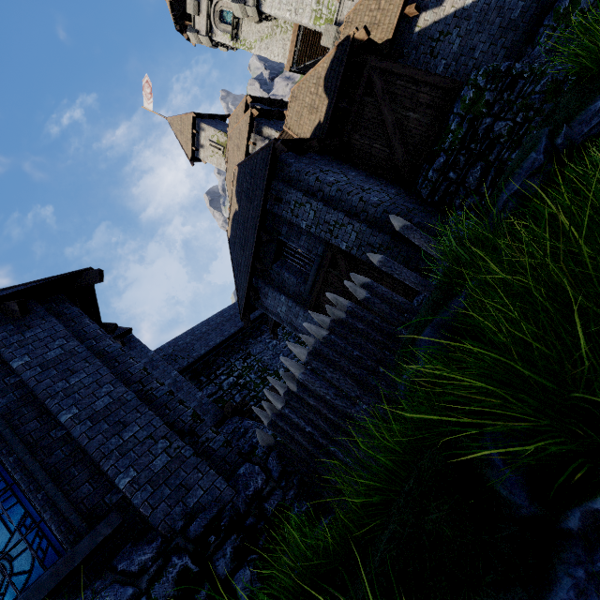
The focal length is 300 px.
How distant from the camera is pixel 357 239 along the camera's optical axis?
873 centimetres

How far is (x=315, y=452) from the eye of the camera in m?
5.03

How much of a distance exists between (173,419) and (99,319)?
4344 millimetres

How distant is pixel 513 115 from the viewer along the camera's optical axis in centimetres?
756

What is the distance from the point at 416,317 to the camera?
4.16 metres

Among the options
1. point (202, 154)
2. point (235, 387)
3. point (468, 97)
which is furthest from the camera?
point (202, 154)

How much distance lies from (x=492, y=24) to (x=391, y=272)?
10.3m

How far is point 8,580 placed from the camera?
3576 millimetres

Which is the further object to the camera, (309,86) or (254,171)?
(309,86)

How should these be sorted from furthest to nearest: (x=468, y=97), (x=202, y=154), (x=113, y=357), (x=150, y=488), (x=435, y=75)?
1. (x=202, y=154)
2. (x=435, y=75)
3. (x=468, y=97)
4. (x=113, y=357)
5. (x=150, y=488)

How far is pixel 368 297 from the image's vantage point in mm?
5523

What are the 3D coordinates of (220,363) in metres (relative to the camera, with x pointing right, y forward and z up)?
(-5.72, 21.67, -4.57)

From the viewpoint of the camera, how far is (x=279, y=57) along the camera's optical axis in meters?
35.8

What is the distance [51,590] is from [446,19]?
1668 cm

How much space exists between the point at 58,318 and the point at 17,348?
1.06m

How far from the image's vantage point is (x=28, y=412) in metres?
4.89

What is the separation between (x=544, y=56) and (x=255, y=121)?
1207cm

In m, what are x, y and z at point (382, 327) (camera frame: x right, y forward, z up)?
(1.45, 5.30, -0.49)

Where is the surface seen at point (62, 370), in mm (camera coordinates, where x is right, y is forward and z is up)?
(-4243, 5355, -1264)

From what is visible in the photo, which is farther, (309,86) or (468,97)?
(309,86)

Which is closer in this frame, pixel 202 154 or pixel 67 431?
pixel 67 431

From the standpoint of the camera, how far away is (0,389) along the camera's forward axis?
5.06 m

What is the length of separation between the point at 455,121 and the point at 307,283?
6391 millimetres
